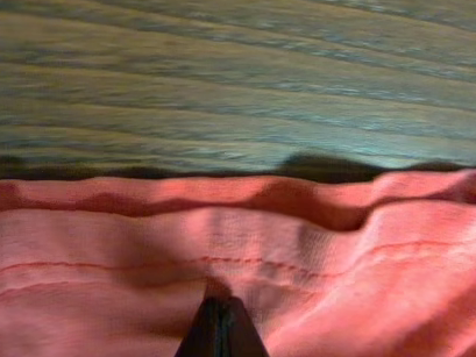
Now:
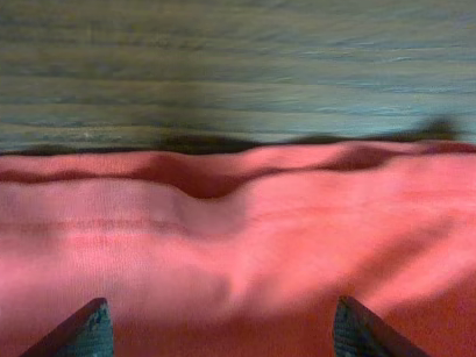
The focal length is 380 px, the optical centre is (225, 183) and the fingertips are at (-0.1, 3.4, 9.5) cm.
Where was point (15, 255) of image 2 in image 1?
[98, 302]
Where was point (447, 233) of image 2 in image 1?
out of view
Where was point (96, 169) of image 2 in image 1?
[208, 196]
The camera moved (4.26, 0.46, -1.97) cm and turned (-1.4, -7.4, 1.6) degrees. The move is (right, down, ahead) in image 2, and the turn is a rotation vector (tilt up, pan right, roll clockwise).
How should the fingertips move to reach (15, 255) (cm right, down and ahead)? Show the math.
In image 1: (98, 302)
Lens distortion: small
With the camera's turn undone = (98, 302) rotated by (1.4, 7.4, -1.6) degrees = (154, 291)
Parallax in x = 154 - 15 = 139 px
Pixels from centre = 154 - 225 = -71 px
Depth = (focal length * move right - pixels from centre * move ahead) / parallax = (380 * 4.26 - (-71) * (-1.97)) / 139 = (1618.8 - 139.87) / 139 = 1478.93 / 139 = 10.6 cm
Right of the camera = (x - centre x) * depth / focal length = (15 - 225) * 10.6 / 380 = -5.9 cm
Down from the camera = (y - centre y) * depth / focal length = (255 - 183) * 10.6 / 380 = 2.0 cm
From the fingertips = (right, down, depth) - fingertips = (-5.9, 2.0, 10.6) - (-0.1, 3.4, 9.5) = (-5.8, -1.4, 1.1) cm
Would closing now pinch that exact spot? no
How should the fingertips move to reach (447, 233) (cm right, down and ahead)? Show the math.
In image 1: out of view, so can't triangulate
Depth by eye: about 12.7 cm
Right of the camera = (x - centre x) * depth / focal length = (447 - 225) * 12.7 / 380 = 7.4 cm
Down from the camera = (y - centre y) * depth / focal length = (233 - 183) * 12.7 / 380 = 1.7 cm
From the fingertips = (right, down, depth) - fingertips = (7.4, 1.7, 12.7) - (-0.1, 3.4, 9.5) = (7.5, -1.7, 3.2) cm
Would closing now pinch that exact spot? no
